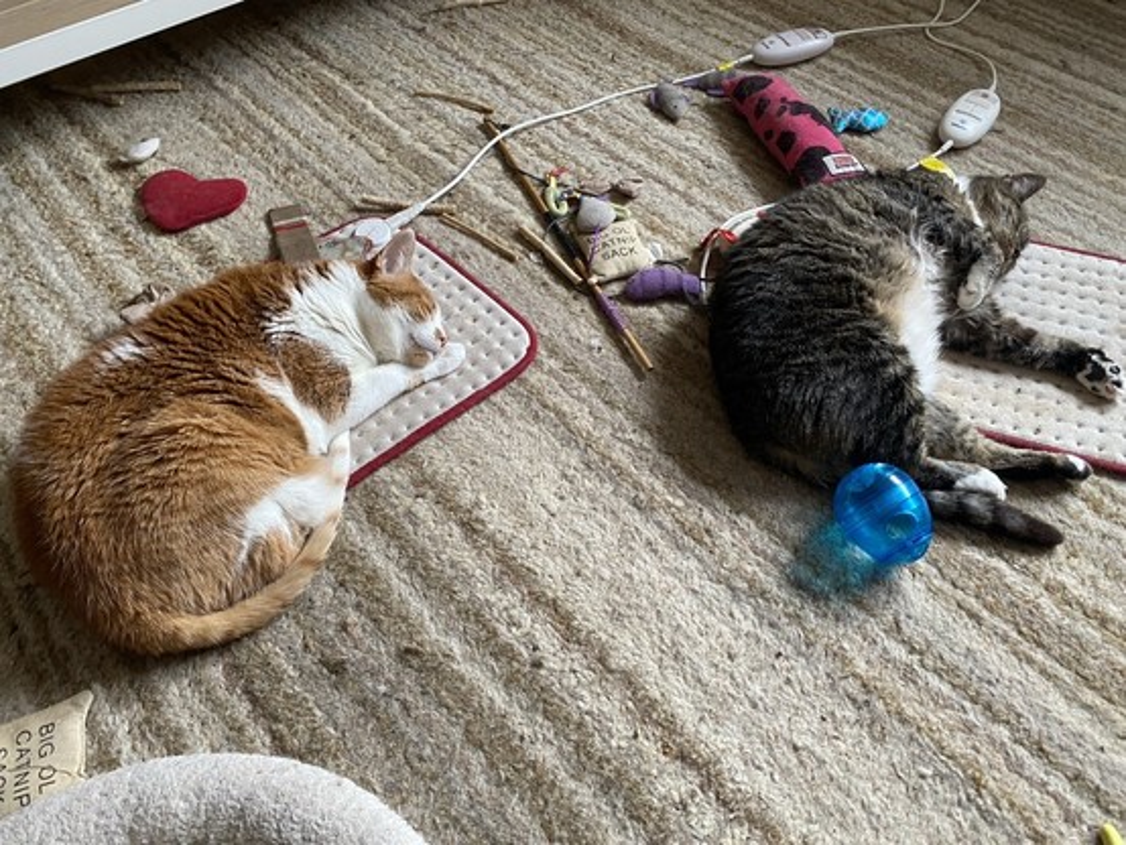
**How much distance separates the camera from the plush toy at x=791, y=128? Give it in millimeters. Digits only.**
1460

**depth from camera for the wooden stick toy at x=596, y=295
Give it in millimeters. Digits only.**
1352

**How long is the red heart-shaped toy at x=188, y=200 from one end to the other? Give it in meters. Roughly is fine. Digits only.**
0.10

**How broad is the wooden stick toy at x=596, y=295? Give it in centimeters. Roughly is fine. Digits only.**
1

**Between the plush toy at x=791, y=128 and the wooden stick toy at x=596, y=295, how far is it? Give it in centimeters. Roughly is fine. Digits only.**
28

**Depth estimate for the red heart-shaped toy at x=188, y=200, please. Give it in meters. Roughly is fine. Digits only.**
1.41

